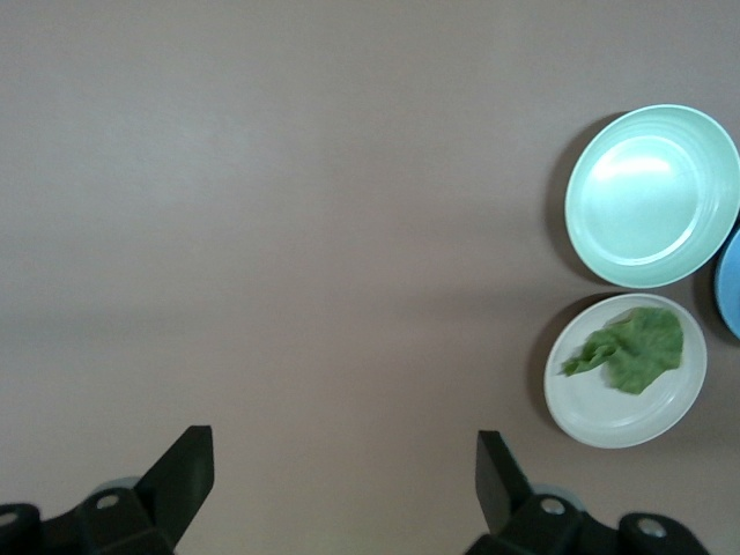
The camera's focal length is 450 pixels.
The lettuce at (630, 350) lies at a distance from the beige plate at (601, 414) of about 9.3 cm.
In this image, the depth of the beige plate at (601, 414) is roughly 56.4 cm.
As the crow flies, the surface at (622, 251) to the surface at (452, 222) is 20.2 cm.
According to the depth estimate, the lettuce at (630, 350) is 53.2 cm from the camera.
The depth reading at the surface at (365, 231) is 50.6 cm.
